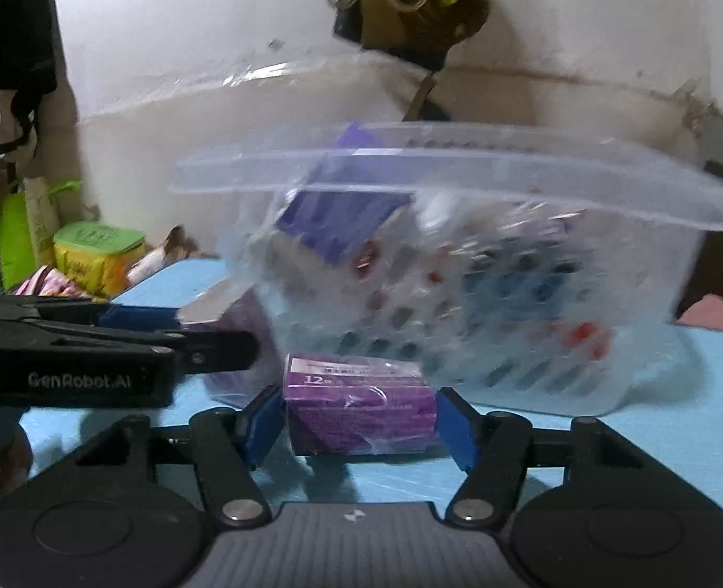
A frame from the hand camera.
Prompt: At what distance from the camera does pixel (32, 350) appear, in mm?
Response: Around 83 millimeters.

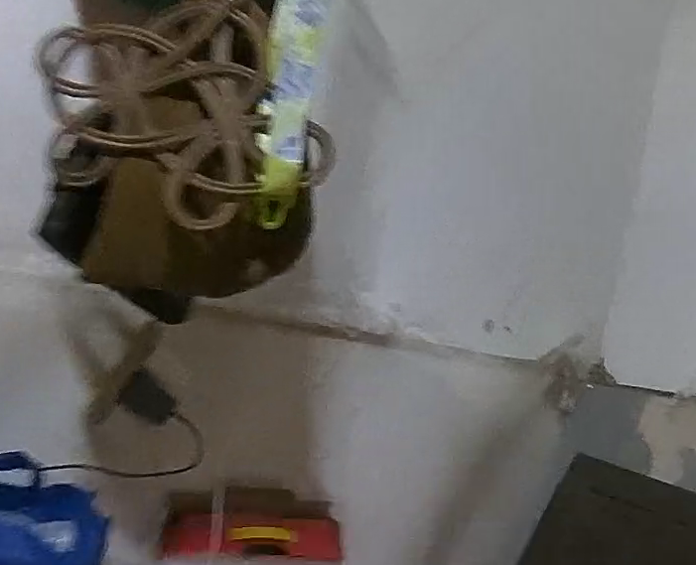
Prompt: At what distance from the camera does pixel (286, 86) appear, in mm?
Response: Around 683 millimeters.

